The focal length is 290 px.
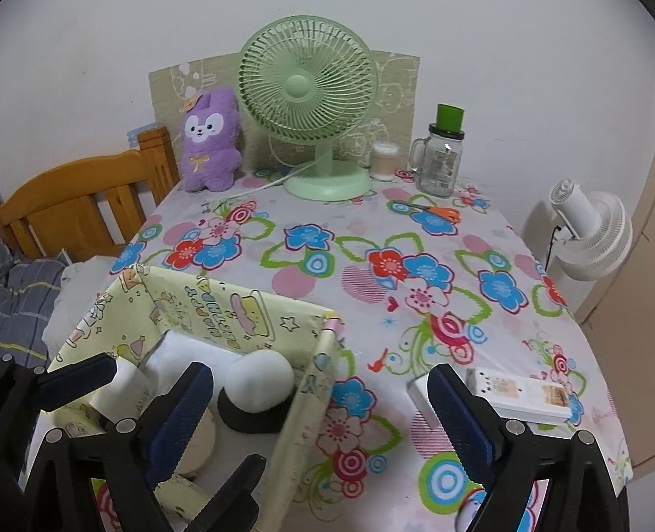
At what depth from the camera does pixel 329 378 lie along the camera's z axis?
6.74 inches

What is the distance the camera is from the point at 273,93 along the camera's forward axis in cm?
36.1

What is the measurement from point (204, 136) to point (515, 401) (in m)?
0.633

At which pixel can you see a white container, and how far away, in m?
(129, 383), 0.185 m

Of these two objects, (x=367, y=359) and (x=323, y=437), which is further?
(x=367, y=359)

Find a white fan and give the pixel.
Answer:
[595, 229]

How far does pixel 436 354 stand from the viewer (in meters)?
0.269

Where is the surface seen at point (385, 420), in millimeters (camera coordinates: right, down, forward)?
(51, 133, 218)

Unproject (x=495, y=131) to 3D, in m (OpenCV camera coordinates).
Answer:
(0.421, -0.347, 0.573)

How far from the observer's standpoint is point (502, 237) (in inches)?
17.48

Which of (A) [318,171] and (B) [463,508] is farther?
(A) [318,171]

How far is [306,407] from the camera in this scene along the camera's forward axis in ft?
0.452

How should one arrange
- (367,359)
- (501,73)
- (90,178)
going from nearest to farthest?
(367,359) < (501,73) < (90,178)

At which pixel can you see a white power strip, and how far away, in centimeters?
[526, 395], 20.2 centimeters

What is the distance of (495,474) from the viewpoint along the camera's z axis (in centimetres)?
5.1

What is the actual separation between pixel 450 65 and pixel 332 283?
0.561 meters

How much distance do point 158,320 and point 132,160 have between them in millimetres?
519

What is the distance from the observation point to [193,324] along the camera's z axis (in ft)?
0.784

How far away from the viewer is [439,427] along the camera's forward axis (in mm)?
210

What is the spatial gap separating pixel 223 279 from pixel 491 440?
344mm
